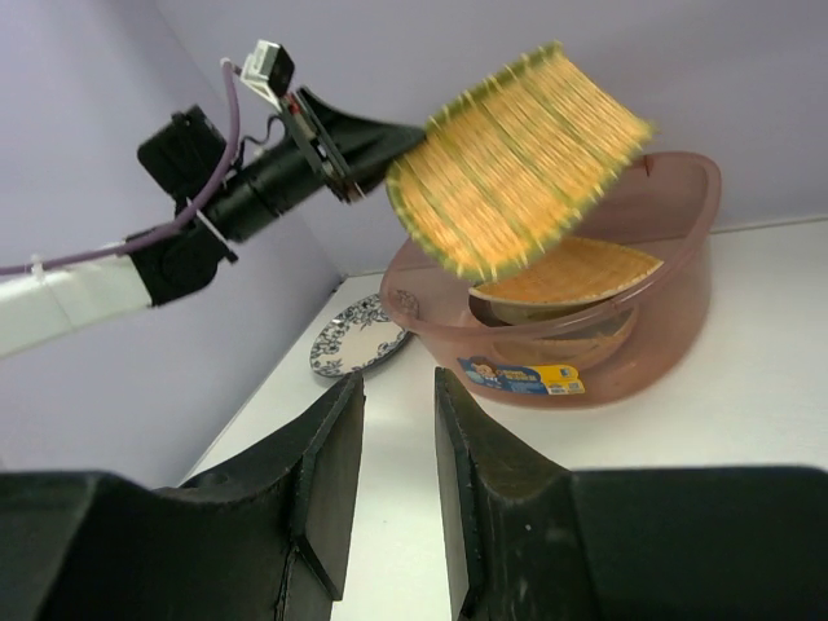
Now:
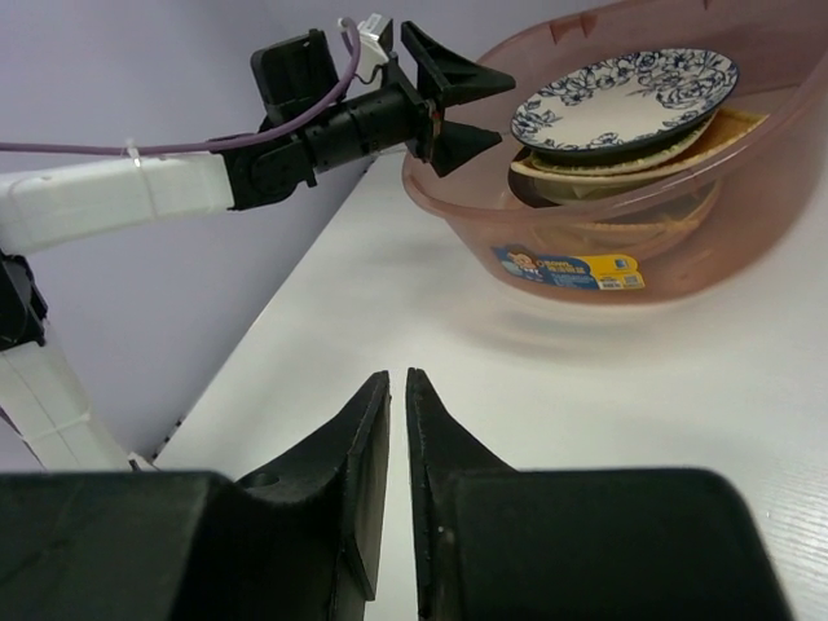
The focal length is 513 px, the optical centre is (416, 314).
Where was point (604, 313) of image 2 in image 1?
[554, 416]
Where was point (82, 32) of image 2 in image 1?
[93, 169]
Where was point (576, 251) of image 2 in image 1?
[528, 362]
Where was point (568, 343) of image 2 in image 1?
hidden
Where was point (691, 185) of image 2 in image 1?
[615, 310]
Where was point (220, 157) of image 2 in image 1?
moved
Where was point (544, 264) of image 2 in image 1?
[502, 373]
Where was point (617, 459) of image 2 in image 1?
hidden
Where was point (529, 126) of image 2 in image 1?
hidden
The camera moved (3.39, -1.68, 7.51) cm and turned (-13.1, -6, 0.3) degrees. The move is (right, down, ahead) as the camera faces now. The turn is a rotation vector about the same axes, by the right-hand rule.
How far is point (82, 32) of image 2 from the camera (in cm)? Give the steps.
In image 1: (93, 169)
Lens distortion: small
Without the rotation = (93, 169) rotated by (13.1, 6, -0.3) degrees = (137, 46)
Disparity in x = 137 - 82 = 55 px
Pixels from centre = 137 - 416 = -279 px
Depth = (focal length × move right - pixels from centre × move ahead) / disparity = (513 × 3.39 - (-279) × 7.51) / 55 = (1739.07 - (-2095.29)) / 55 = 3834.36 / 55 = 69.7 cm
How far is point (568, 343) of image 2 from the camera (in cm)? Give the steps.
In image 1: hidden, so can't triangulate
Depth by eye ≈ 50.8 cm
